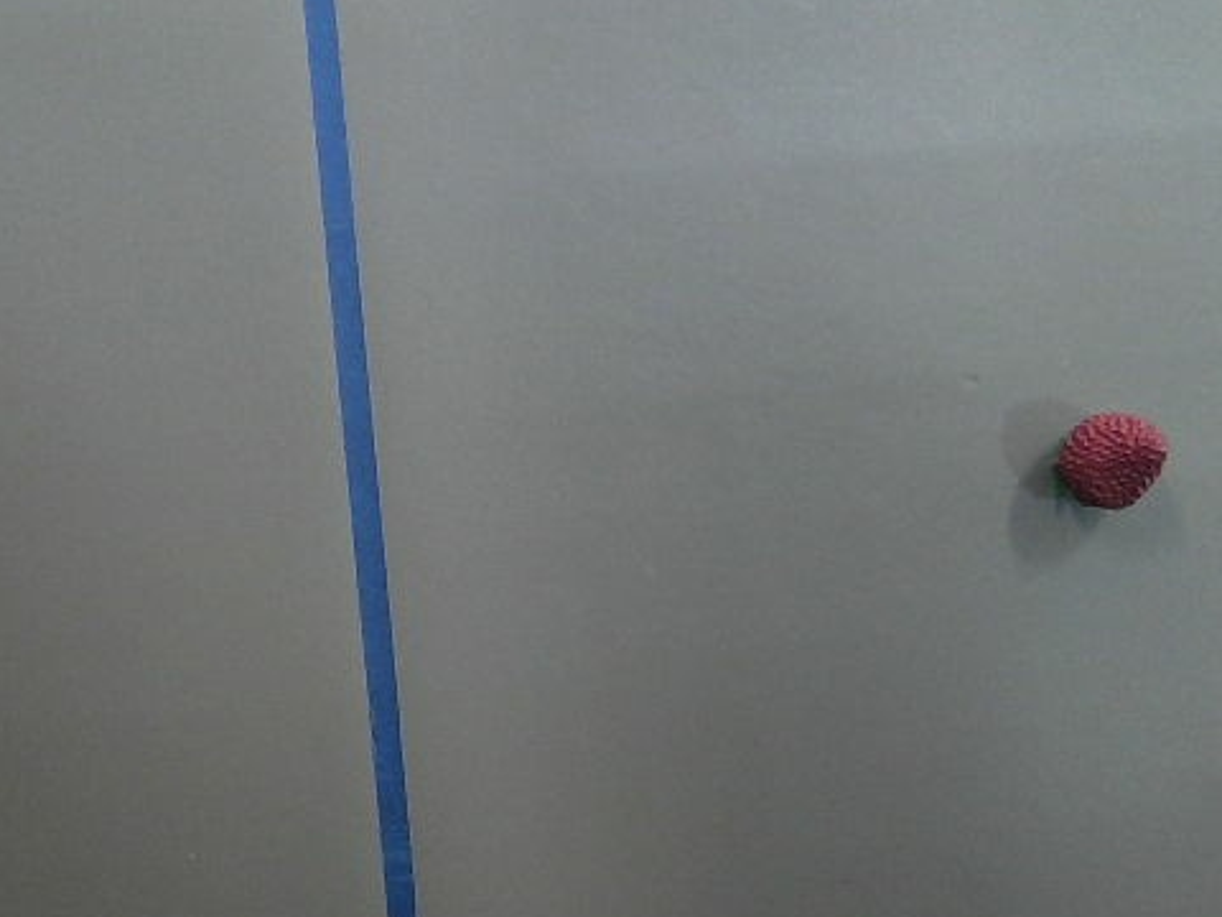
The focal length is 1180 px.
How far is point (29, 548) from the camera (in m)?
0.376
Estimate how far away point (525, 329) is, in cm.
38.2
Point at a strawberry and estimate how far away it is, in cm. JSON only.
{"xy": [1111, 459], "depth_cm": 37.3}
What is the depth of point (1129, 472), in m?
0.373
